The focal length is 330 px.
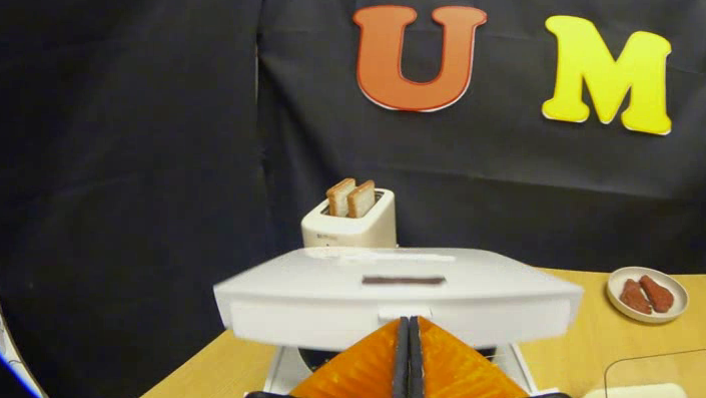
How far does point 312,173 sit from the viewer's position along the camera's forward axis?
32.22 inches

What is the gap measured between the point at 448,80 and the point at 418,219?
36.8cm

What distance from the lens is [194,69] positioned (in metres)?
0.609

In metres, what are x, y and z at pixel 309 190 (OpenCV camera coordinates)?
(-0.114, -0.023, 0.834)

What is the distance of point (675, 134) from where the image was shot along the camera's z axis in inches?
17.06

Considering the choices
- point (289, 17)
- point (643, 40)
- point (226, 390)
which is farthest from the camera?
point (289, 17)

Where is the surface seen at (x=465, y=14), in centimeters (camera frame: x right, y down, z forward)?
(22.8, -47.0, 57.3)

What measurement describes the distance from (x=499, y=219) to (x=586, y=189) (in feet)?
0.725

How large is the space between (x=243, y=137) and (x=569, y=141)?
0.778 metres

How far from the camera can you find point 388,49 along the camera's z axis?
0.662m

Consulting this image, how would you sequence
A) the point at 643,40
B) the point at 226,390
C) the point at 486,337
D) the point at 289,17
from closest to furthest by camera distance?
the point at 486,337, the point at 226,390, the point at 643,40, the point at 289,17

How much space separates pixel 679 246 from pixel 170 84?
4.265 feet

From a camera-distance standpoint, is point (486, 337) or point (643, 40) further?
point (643, 40)

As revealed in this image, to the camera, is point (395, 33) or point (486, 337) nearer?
point (486, 337)

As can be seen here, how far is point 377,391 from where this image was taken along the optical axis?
0.089 meters

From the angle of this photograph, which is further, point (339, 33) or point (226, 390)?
point (339, 33)

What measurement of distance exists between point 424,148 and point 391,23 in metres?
0.350

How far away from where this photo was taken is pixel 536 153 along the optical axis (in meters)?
0.606

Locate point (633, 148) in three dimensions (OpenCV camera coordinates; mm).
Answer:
(617, -123, 503)

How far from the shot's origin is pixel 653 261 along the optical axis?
1.751ft

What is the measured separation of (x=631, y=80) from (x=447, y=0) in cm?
47.9

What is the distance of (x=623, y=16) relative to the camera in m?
0.406

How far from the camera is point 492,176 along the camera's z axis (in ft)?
2.144
